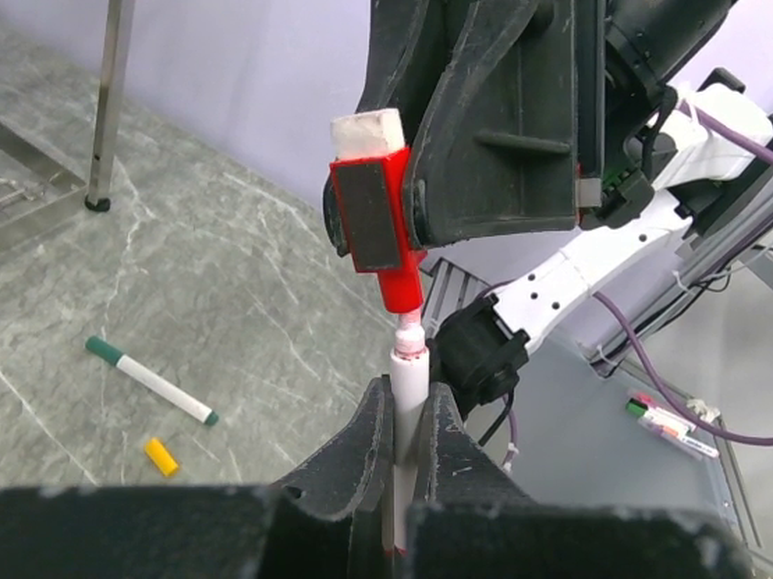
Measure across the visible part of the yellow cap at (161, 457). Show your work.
Real size ≈ 3.3 cm
Edge pixels: (148, 440), (173, 473)
Size in pixels = √((173 - 148)² + (473 - 440)²) = 41 px
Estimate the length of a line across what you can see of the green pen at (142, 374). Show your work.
Real size ≈ 12.5 cm
Edge pixels: (87, 339), (216, 422)
Size in pixels = √((216 - 87)² + (422 - 339)²) = 153 px
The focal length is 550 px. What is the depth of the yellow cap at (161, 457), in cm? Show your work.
Depth = focal length · real size / size in pixels = 550 · 3.3 / 41 = 44.3 cm
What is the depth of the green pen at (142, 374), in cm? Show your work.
Depth = focal length · real size / size in pixels = 550 · 12.5 / 153 = 44.9 cm
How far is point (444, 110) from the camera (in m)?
0.115
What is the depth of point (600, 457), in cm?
71.2
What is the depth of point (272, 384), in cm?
52.2
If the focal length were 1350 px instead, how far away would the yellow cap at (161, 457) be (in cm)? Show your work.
Depth = focal length · real size / size in pixels = 1350 · 3.3 / 41 = 108.7 cm
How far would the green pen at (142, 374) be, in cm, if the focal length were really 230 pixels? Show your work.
Depth = focal length · real size / size in pixels = 230 · 12.5 / 153 = 18.8 cm
